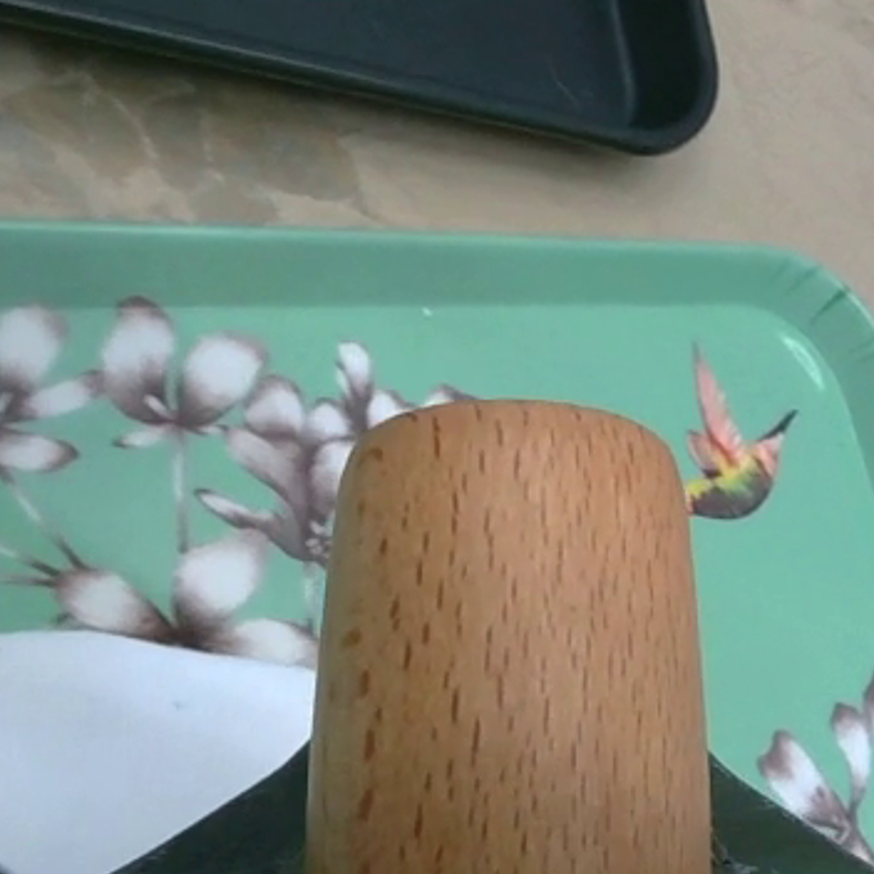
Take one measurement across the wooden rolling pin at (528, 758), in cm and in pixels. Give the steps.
Actual size: about 3.3 cm
Endpoints: (311, 758), (703, 758)
Size in the image = 703 - 311 = 392 px
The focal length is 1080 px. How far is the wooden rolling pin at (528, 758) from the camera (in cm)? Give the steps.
Distance from the camera = focal length * actual size / size in the image = 1080 * 3.3 / 392 = 9.1 cm
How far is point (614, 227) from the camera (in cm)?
31.6
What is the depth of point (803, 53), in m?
0.386
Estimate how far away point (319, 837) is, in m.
0.088
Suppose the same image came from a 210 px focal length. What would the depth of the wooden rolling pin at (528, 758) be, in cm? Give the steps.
Distance from the camera = focal length * actual size / size in the image = 210 * 3.3 / 392 = 1.8 cm
